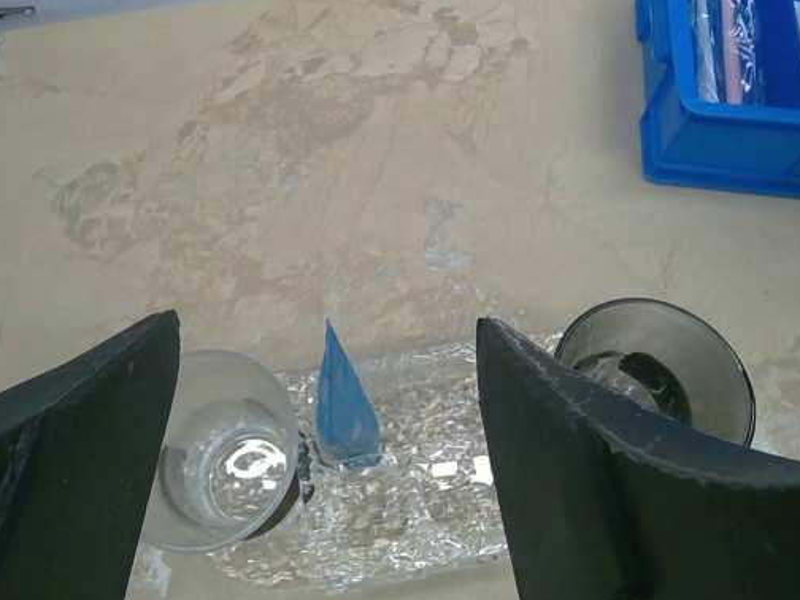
how far the blue bin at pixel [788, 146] from gripper fingers
Answer in m. Format: JSON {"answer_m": 0.365}
